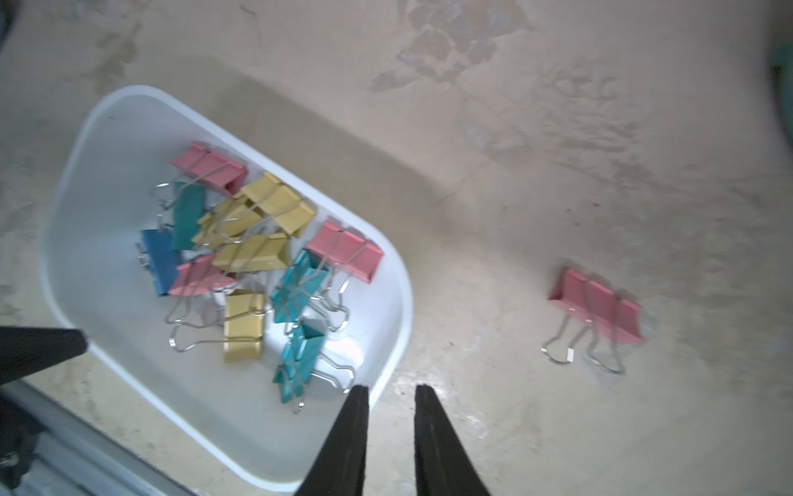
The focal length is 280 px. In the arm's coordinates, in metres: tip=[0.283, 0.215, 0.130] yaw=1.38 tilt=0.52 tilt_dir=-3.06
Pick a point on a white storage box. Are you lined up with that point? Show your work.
White storage box: pixel (219, 400)
Going straight down, the gripper lands at: (408, 350)
Offset right in the picture ≈ -0.135 m
Offset up in the picture ≈ -0.050 m
Picture right, in the arm's axes = (cos(yaw), sin(yaw)) = (cos(1.38), sin(1.38)) = (0.190, 0.982)
Picture up, in the arm's axes = (-sin(yaw), cos(yaw)) = (-0.982, 0.190)
Move = offset right * picture right + offset up * picture up = -0.135 * (0.190, 0.982) + (-0.050) * (-0.982, 0.190) = (0.023, -0.142) m
New position = tip + move = (0.283, 0.215) + (0.023, -0.142) = (0.306, 0.073) m
Length of the move = sqrt(0.023^2 + (-0.142)^2) = 0.144 m
Lined up (within 0.02 m)? 0.144 >= 0.02, so no
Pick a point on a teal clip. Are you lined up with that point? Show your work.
Teal clip: pixel (191, 195)
Going straight down, the gripper lands at: (408, 350)
Offset right in the picture ≈ -0.183 m
Offset up in the picture ≈ 0.091 m
Picture right, in the arm's axes = (cos(yaw), sin(yaw)) = (cos(1.38), sin(1.38)) = (0.190, 0.982)
Picture up, in the arm's axes = (-sin(yaw), cos(yaw)) = (-0.982, 0.190)
Move = offset right * picture right + offset up * picture up = -0.183 * (0.190, 0.982) + 0.091 * (-0.982, 0.190) = (-0.124, -0.162) m
New position = tip + move = (0.283, 0.215) + (-0.124, -0.162) = (0.159, 0.053) m
Length of the move = sqrt((-0.124)^2 + (-0.162)^2) = 0.204 m
Lined up (within 0.02 m)? 0.204 >= 0.02, so no
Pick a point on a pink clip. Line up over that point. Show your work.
Pink clip: pixel (221, 174)
Going straight down, the gripper lands at: (408, 350)
Offset right in the picture ≈ -0.155 m
Offset up in the picture ≈ 0.106 m
Picture right, in the arm's axes = (cos(yaw), sin(yaw)) = (cos(1.38), sin(1.38)) = (0.190, 0.982)
Picture up, in the arm's axes = (-sin(yaw), cos(yaw)) = (-0.982, 0.190)
Move = offset right * picture right + offset up * picture up = -0.155 * (0.190, 0.982) + 0.106 * (-0.982, 0.190) = (-0.134, -0.132) m
New position = tip + move = (0.283, 0.215) + (-0.134, -0.132) = (0.149, 0.083) m
Length of the move = sqrt((-0.134)^2 + (-0.132)^2) = 0.188 m
Lined up already (within 0.02 m)? 0.188 >= 0.02, so no
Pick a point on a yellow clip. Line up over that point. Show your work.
Yellow clip: pixel (262, 252)
Going straight down, the gripper lands at: (408, 350)
Offset right in the picture ≈ -0.117 m
Offset up in the picture ≈ 0.048 m
Picture right, in the arm's axes = (cos(yaw), sin(yaw)) = (cos(1.38), sin(1.38)) = (0.190, 0.982)
Picture up, in the arm's axes = (-sin(yaw), cos(yaw)) = (-0.982, 0.190)
Move = offset right * picture right + offset up * picture up = -0.117 * (0.190, 0.982) + 0.048 * (-0.982, 0.190) = (-0.069, -0.106) m
New position = tip + move = (0.283, 0.215) + (-0.069, -0.106) = (0.214, 0.109) m
Length of the move = sqrt((-0.069)^2 + (-0.106)^2) = 0.126 m
Lined up already (within 0.02 m)? 0.126 >= 0.02, so no
